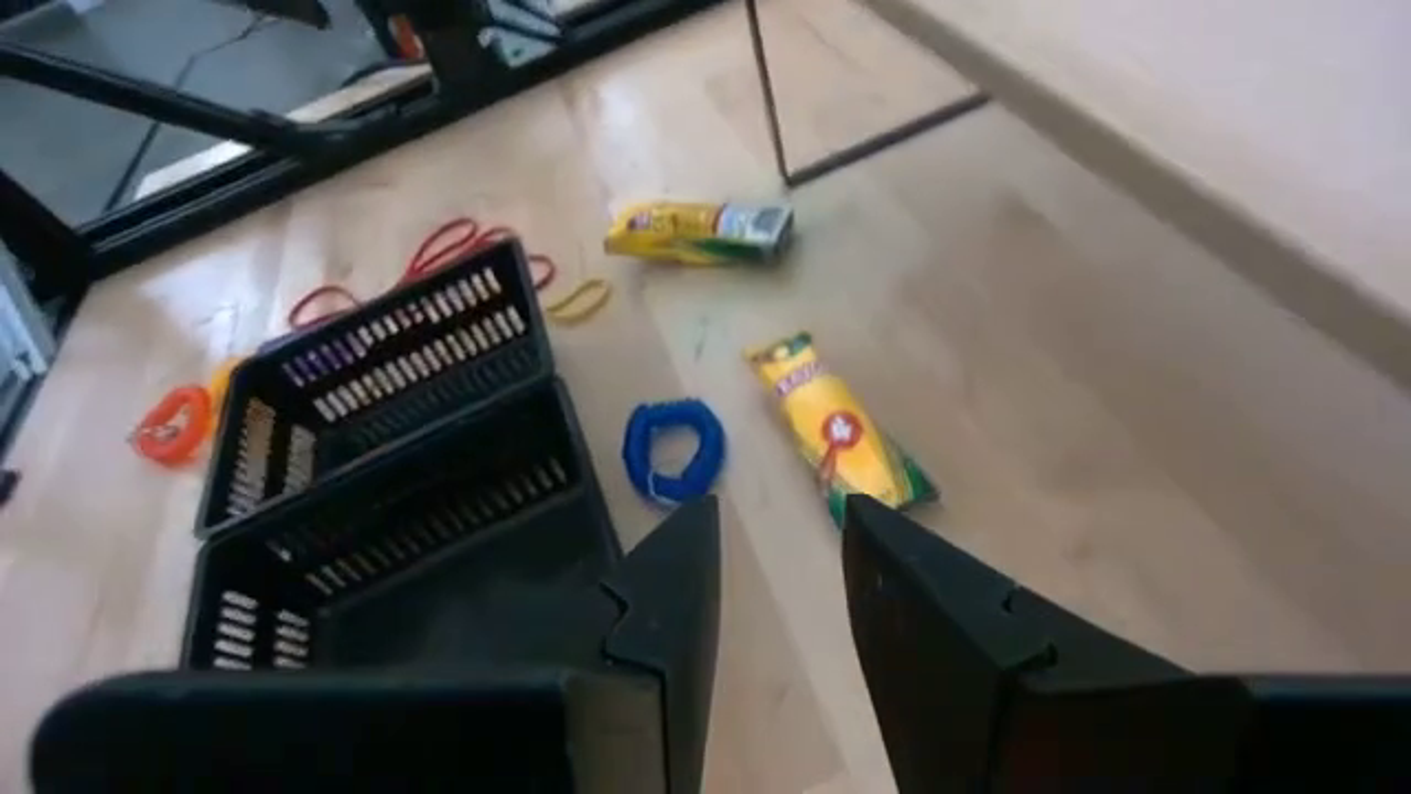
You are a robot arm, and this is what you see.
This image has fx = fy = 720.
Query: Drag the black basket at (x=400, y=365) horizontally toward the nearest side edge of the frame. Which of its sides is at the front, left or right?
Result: Left.
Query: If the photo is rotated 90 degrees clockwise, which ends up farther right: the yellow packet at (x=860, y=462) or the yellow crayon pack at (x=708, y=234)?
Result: The yellow crayon pack.
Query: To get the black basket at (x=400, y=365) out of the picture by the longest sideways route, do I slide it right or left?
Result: Right.
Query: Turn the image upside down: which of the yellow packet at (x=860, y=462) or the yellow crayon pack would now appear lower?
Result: The yellow crayon pack.
